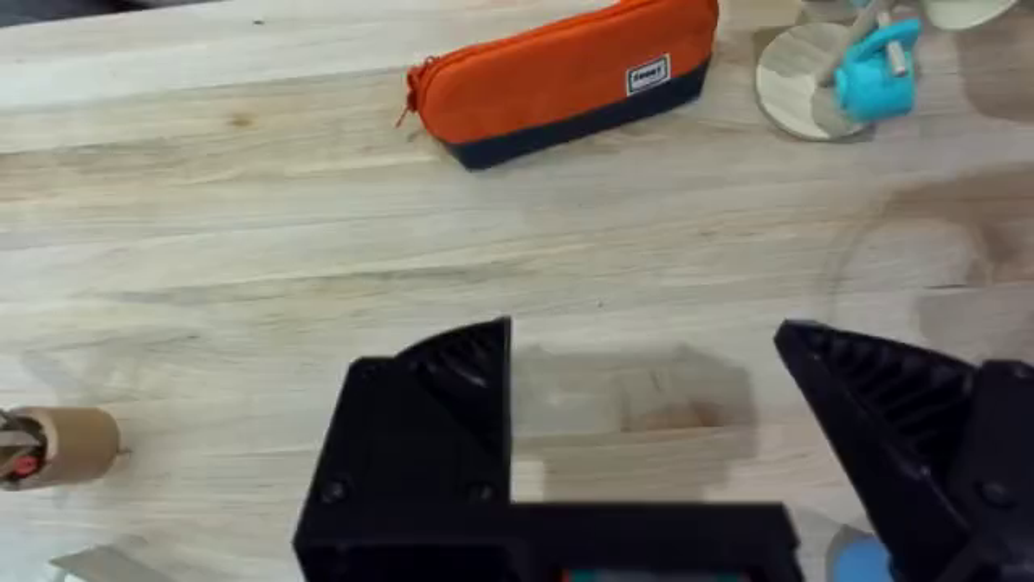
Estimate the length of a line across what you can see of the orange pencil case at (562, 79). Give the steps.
Actual size: about 22.9 cm
Opposite edges: (424, 123), (712, 33)
Size in the image = sqrt((712 - 424)^2 + (123 - 33)^2) = 302 px
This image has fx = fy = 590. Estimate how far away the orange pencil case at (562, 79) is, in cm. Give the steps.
Distance = focal length * actual size / size in the image = 590 * 22.9 / 302 = 44.7 cm
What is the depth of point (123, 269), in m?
0.512
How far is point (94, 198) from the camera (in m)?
0.533
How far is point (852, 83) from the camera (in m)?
0.400
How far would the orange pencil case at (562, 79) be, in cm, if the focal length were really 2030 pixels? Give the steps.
Distance = focal length * actual size / size in the image = 2030 * 22.9 / 302 = 153.9 cm
